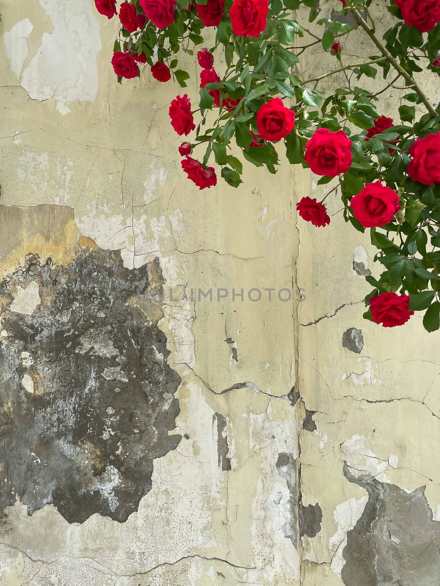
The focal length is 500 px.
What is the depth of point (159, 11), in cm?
96.7
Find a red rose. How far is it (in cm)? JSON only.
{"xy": [375, 205], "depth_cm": 86.9}
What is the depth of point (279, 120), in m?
0.860
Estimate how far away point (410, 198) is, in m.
0.921
